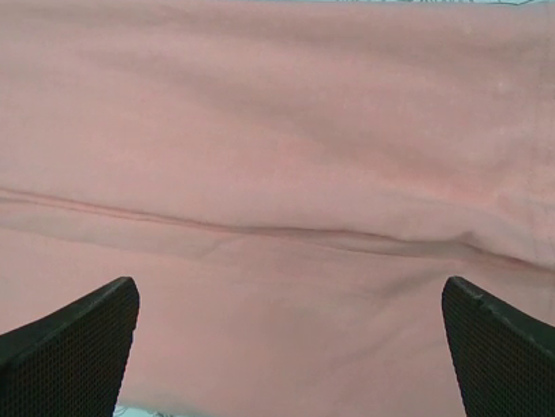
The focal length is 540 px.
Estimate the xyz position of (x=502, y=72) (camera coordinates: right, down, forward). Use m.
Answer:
(0.100, -0.060, 0.234)

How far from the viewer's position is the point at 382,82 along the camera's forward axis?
25.2 centimetres

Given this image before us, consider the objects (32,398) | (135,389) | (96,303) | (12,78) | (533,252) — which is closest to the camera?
(32,398)

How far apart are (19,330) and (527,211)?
0.206 metres

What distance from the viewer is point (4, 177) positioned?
0.308m

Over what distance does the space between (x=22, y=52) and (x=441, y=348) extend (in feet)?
0.896

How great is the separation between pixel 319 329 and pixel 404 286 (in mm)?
46

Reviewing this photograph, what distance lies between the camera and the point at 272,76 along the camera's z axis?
0.874 feet

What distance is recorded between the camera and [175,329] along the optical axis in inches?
11.04

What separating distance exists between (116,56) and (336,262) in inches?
6.26

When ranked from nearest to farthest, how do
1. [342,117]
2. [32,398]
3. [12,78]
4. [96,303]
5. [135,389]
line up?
[32,398], [96,303], [342,117], [135,389], [12,78]

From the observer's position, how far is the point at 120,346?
0.437ft

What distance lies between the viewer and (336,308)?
0.849 ft

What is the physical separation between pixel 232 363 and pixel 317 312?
52 mm

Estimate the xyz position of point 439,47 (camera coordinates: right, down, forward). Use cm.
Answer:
(7.5, -7.4, 24.6)

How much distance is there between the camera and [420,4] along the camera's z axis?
24.8 centimetres

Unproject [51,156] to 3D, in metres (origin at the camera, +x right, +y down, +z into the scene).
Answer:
(-0.125, -0.029, 0.299)

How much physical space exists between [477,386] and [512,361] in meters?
0.022

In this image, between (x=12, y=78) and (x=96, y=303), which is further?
(x=12, y=78)

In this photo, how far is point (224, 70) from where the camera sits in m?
0.273

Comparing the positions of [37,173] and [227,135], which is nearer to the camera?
[227,135]

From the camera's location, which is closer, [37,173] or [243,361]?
[243,361]

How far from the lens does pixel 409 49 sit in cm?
24.9
